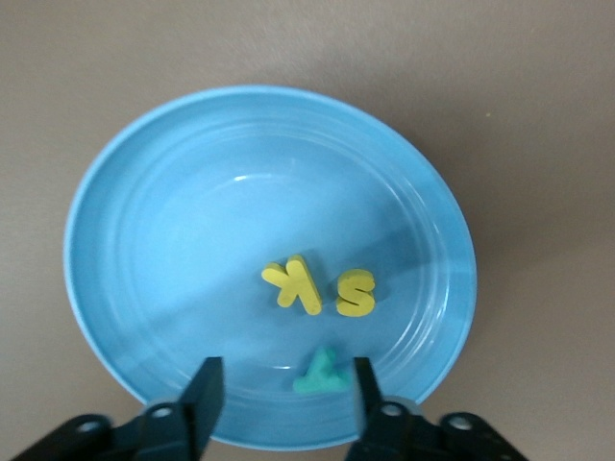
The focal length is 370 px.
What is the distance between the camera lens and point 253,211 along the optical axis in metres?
0.182

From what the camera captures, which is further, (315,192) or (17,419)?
(17,419)

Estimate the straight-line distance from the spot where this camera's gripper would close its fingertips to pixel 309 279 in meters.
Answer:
0.047

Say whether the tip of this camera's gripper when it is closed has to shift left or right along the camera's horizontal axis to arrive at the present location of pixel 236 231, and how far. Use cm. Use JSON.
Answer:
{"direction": "left", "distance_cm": 2.6}

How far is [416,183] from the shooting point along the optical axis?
0.160 metres

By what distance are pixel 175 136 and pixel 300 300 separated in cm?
10.1

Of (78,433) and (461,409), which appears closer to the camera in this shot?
(78,433)

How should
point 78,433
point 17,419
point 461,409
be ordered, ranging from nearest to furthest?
1. point 78,433
2. point 461,409
3. point 17,419

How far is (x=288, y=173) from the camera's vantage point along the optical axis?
174 mm

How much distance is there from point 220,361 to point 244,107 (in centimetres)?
10.8

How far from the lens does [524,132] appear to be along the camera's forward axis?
170 millimetres

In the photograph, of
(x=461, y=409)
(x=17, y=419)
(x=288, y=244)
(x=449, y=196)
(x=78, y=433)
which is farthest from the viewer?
(x=17, y=419)

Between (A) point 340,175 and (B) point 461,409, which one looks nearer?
(A) point 340,175

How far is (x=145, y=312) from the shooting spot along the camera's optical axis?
20.0 cm

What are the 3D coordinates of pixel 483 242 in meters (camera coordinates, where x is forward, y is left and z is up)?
(0.190, -0.089, -0.004)

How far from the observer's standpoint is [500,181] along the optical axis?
0.586 ft

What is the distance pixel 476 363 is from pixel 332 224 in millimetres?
122

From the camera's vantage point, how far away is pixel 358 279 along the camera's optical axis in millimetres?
186

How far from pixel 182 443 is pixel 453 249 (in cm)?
13.4

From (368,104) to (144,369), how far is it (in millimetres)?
183

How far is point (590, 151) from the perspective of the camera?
172mm

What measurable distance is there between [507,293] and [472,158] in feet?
0.254

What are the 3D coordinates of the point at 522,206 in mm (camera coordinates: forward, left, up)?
(182, -104, 14)

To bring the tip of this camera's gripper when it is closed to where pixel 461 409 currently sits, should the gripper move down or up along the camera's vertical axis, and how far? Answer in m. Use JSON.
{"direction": "down", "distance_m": 0.045}

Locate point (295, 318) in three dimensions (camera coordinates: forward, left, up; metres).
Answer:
(0.202, 0.008, -0.045)

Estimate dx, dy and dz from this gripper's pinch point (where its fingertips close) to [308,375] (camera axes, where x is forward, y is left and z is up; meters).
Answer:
(0.050, -0.009, -0.019)

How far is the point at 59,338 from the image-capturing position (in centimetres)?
22.3
